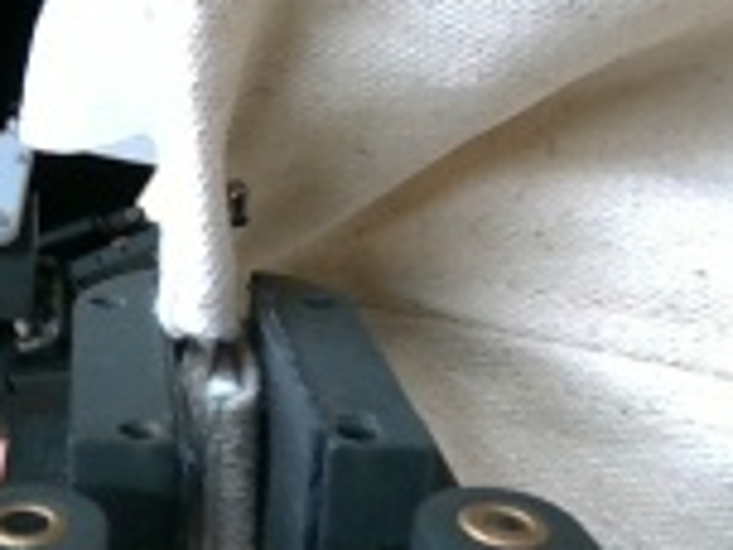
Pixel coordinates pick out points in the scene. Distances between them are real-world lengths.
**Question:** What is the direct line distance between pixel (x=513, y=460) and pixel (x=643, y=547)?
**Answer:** about 0.019 m

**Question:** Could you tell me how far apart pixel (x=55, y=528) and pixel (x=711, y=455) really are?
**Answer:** about 0.100 m

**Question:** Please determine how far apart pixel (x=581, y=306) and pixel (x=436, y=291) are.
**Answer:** about 0.019 m

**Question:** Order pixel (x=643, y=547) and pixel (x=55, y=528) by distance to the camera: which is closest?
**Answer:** pixel (x=55, y=528)

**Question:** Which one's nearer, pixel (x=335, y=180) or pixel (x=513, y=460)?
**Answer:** pixel (x=335, y=180)

